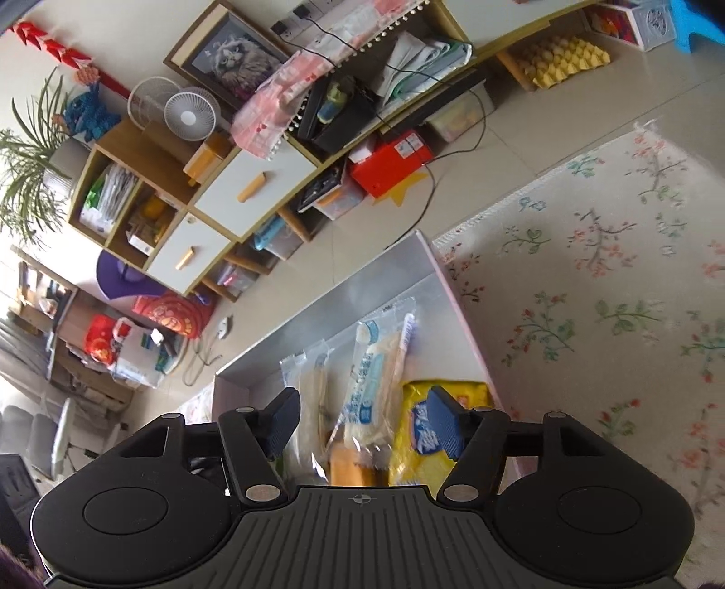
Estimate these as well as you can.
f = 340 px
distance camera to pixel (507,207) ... 9.3 inches
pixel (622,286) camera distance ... 6.1 inches
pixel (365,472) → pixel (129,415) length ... 93.8 inches
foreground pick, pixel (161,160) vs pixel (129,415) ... pixel (161,160)
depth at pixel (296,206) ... 40.3 inches
